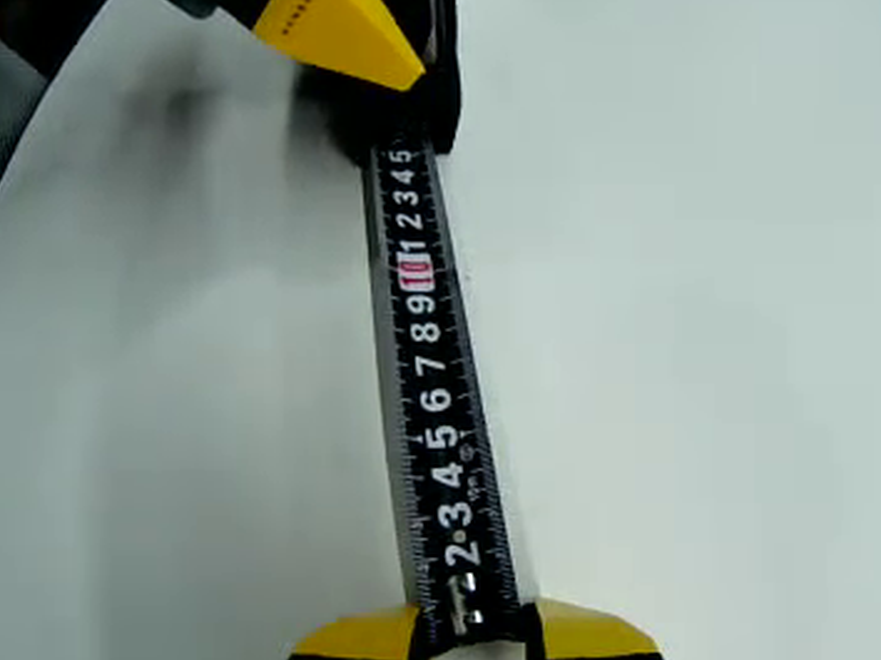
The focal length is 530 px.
Prompt: How wide does the tape measure at 439,444 measure in m? Digits only.
Response: 0.024

